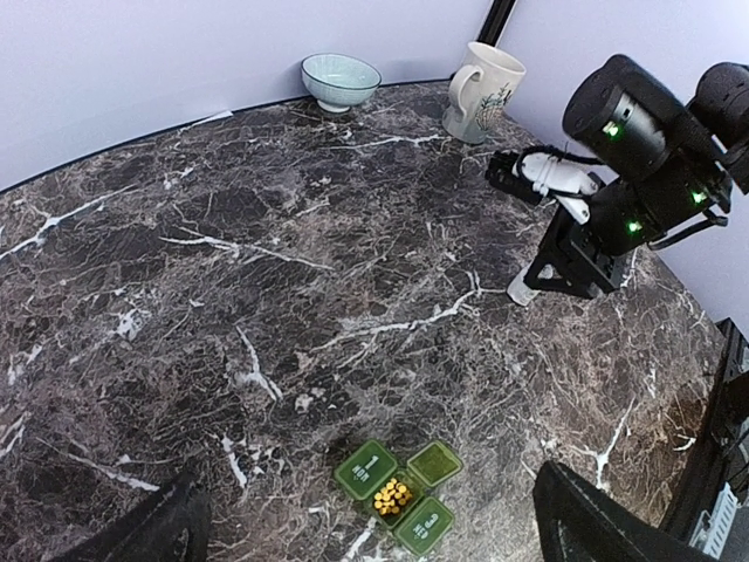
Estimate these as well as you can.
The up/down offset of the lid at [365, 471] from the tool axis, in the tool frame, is 5 inches down.
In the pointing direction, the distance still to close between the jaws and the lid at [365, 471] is 5 inches.
